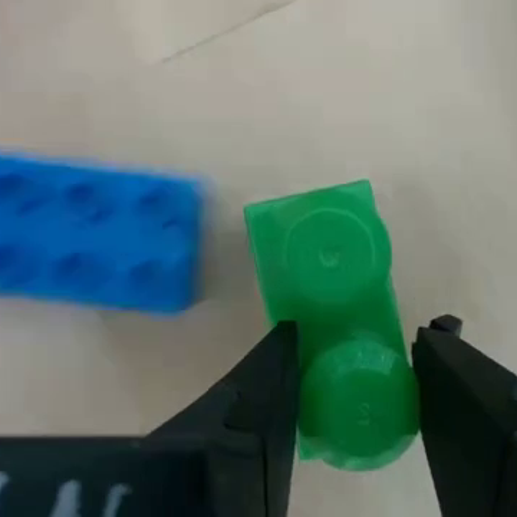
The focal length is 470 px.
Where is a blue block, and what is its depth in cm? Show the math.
Location: (39, 229)
Opposite edges: (46, 298), (61, 162)
Apparent span = sqrt((61 - 46)^2 + (298 - 162)^2) = 137 px
Real span: about 2.9 cm
Depth = focal length * real span / apparent span = 470 * 2.9 / 137 = 9.9 cm
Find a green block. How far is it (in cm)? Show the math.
Location: (318, 230)
Opposite edges: (308, 193), (371, 469)
Apparent span = sqrt((371 - 308)^2 + (469 - 193)^2) = 283 px
Real span: about 5.5 cm
Depth = focal length * real span / apparent span = 470 * 5.5 / 283 = 9.1 cm
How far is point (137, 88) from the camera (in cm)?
11.7
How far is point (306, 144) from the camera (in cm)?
12.1
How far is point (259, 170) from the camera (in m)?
0.120
